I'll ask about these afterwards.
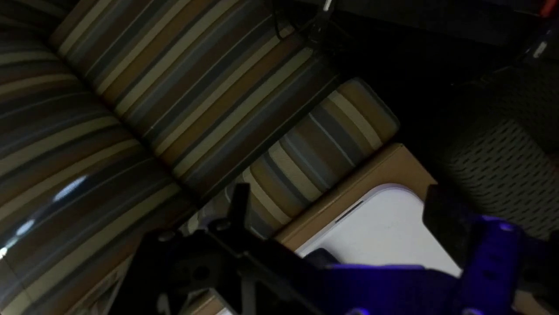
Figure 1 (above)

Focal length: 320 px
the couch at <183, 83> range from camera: 762 mm
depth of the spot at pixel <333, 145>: 546 mm
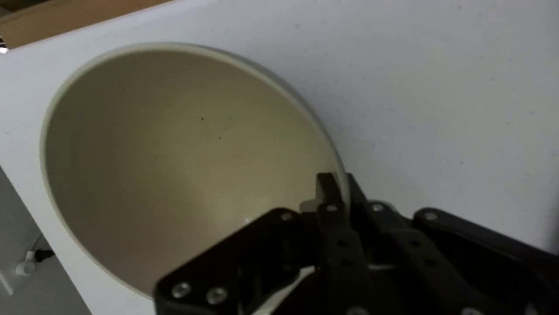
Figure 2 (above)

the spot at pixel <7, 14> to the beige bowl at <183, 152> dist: 203 mm
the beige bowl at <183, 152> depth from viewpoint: 213 mm
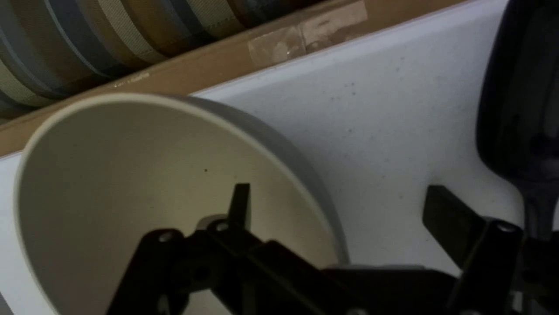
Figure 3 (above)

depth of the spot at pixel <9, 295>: 310 mm
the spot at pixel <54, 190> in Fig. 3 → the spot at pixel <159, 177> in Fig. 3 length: 51 mm
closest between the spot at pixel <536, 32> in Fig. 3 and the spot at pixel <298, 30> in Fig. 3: the spot at pixel <536, 32> in Fig. 3
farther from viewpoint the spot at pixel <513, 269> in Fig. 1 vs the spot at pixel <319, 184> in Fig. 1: the spot at pixel <319, 184> in Fig. 1
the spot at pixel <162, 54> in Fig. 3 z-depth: 254 mm
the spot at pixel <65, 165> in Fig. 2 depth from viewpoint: 176 mm
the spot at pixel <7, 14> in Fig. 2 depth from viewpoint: 263 mm
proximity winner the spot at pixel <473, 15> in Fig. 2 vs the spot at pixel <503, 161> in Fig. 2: the spot at pixel <473, 15> in Fig. 2
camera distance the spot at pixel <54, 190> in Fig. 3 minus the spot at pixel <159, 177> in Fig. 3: -32 mm
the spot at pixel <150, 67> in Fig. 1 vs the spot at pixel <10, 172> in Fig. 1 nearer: the spot at pixel <10, 172> in Fig. 1
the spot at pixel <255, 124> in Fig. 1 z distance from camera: 751 mm
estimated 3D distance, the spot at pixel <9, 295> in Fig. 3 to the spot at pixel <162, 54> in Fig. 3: 278 mm
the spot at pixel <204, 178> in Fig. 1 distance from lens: 776 mm
